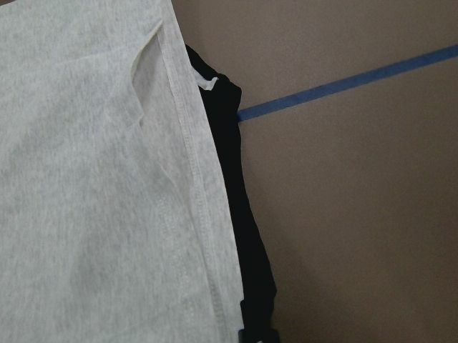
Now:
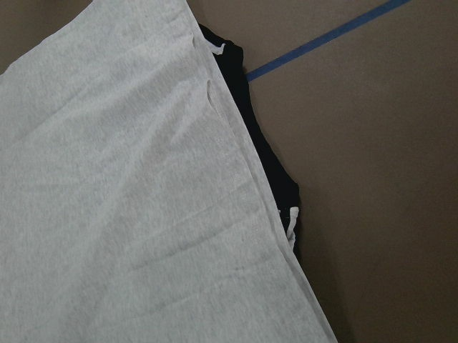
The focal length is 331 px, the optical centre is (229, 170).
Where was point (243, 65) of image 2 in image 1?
[237, 110]
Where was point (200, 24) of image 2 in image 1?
[190, 48]
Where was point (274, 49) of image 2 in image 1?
[280, 99]
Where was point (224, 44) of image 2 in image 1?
[216, 78]
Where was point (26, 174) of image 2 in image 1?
out of view
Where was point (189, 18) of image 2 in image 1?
[174, 34]
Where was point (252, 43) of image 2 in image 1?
[253, 84]
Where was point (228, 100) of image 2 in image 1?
[211, 153]
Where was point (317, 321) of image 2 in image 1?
out of view
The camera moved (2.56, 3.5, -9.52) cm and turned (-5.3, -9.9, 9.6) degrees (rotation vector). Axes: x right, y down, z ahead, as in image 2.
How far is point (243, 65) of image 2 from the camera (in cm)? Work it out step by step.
Match in image 1: (237, 110)
Lens distortion: small
With the camera's turn undone = (237, 110) rotated by (5.3, 9.9, -9.6) degrees = (282, 71)
Shift in x = 282 - 243 = 39 px
Pixels from centre = 282 - 229 = 53 px
Depth = (focal length * move right - pixels from centre * move ahead) / shift = (331 * 2.56 - 53 * (-9.52)) / 39 = (847.36 - (-504.56)) / 39 = 1351.92 / 39 = 34.7 cm
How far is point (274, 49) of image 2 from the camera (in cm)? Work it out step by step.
Match in image 1: (280, 99)
Lens distortion: small
With the camera's turn undone = (280, 99) rotated by (5.3, 9.9, -9.6) degrees = (326, 50)
Shift in x = 326 - 274 = 52 px
Pixels from centre = 326 - 229 = 97 px
Depth = (focal length * move right - pixels from centre * move ahead) / shift = (331 * 2.56 - 97 * (-9.52)) / 52 = (847.36 - (-923.44)) / 52 = 1770.8 / 52 = 34.1 cm
